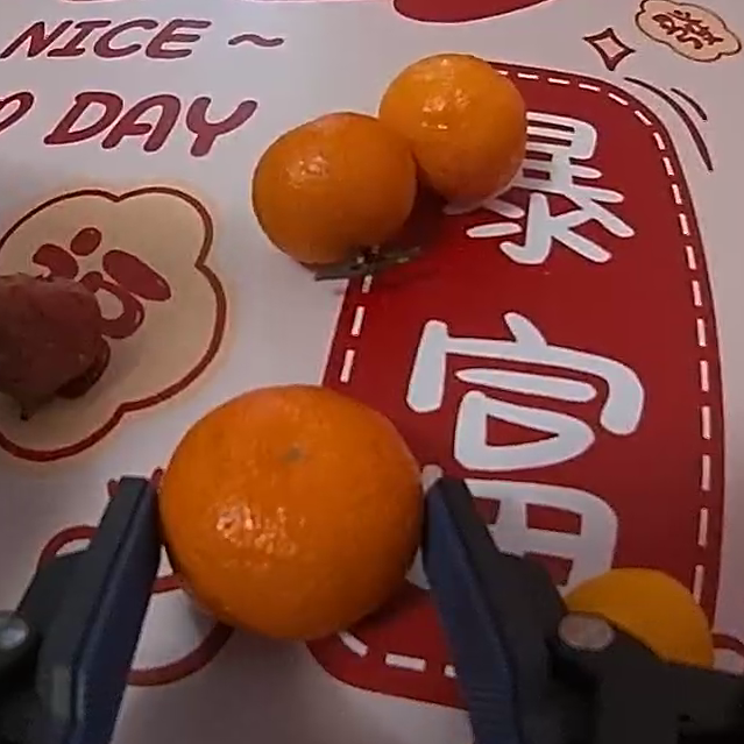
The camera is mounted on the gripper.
the small orange located at (290, 494) width, estimated:
42 millimeters
the big mandarin located at (335, 189) breadth:
40 millimeters
the small orange located at (290, 494) distance to camera:
105 millimeters
the big mandarin located at (335, 189) depth from viewpoint:
159 millimeters
camera range to the red fruit located at (32, 335):
147 millimeters
